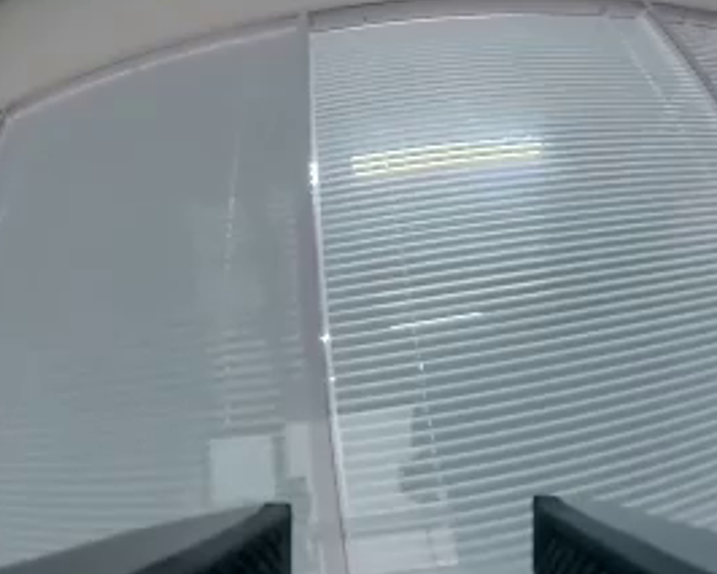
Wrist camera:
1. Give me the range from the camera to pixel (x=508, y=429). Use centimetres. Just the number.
57.7
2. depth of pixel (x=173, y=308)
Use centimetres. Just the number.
72.6
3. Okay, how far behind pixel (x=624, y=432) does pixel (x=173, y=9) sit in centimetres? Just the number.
45.5
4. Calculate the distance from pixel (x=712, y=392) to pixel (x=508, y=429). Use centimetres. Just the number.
37.2
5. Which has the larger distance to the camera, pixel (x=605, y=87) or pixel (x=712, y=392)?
pixel (x=605, y=87)
